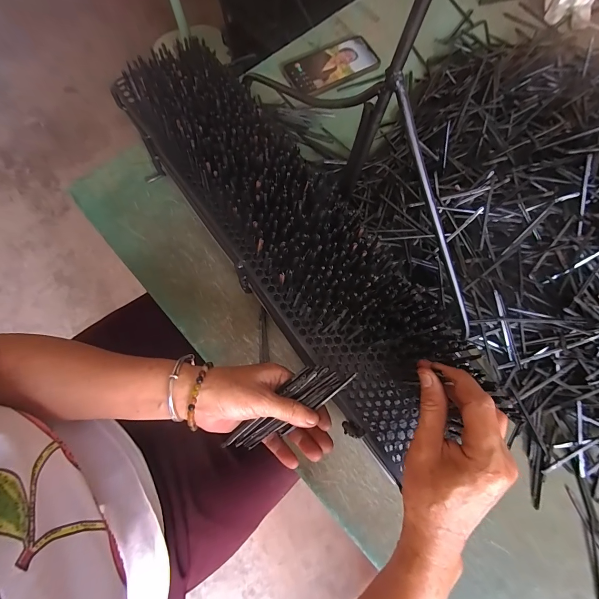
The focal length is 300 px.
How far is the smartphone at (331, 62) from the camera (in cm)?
50.9
